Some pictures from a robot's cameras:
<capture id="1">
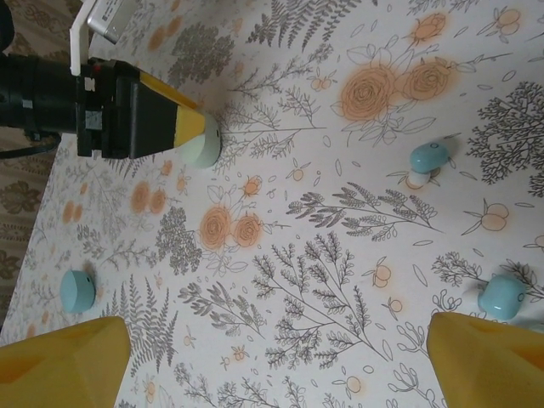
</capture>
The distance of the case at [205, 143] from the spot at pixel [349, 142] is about 13.6 cm.
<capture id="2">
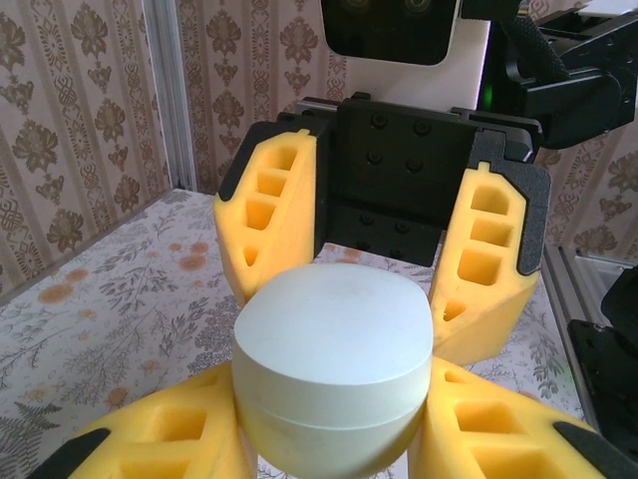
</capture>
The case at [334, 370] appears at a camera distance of 6.5 cm.
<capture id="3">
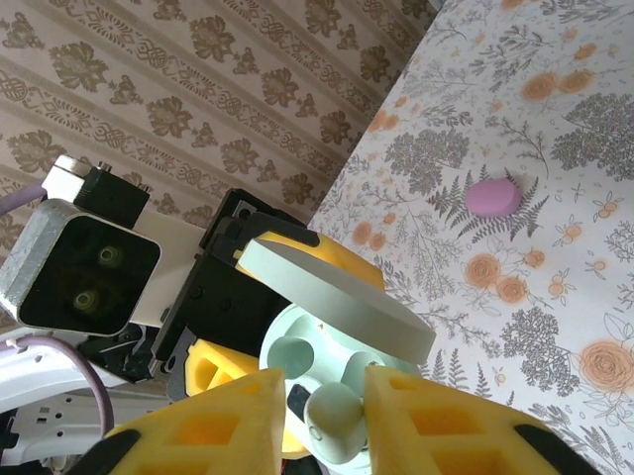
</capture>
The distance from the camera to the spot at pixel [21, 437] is 40.7 cm.
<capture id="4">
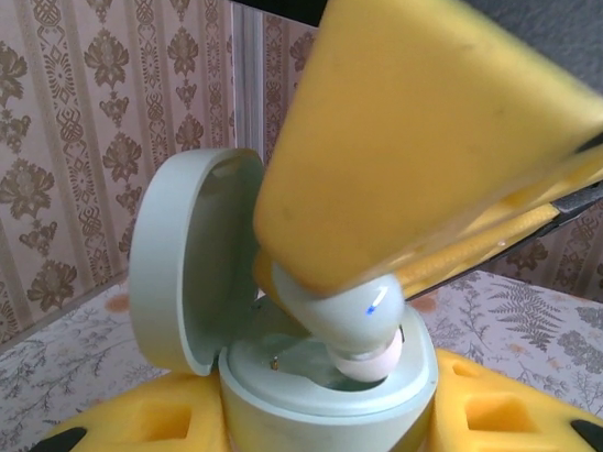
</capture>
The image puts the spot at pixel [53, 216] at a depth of 55.5 cm.
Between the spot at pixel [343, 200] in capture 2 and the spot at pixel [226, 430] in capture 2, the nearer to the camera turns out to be the spot at pixel [226, 430] in capture 2.
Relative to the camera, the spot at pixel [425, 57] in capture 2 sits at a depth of 12.3 cm.
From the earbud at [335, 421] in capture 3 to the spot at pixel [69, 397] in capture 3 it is 50.0 cm.
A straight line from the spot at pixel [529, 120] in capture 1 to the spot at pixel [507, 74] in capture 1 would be 3.1 cm long.
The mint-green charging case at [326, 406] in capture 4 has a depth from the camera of 6.1 cm.
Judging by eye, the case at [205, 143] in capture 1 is 30.5 cm from the camera.
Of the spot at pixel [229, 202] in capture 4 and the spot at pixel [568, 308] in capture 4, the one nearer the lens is the spot at pixel [229, 202] in capture 4.
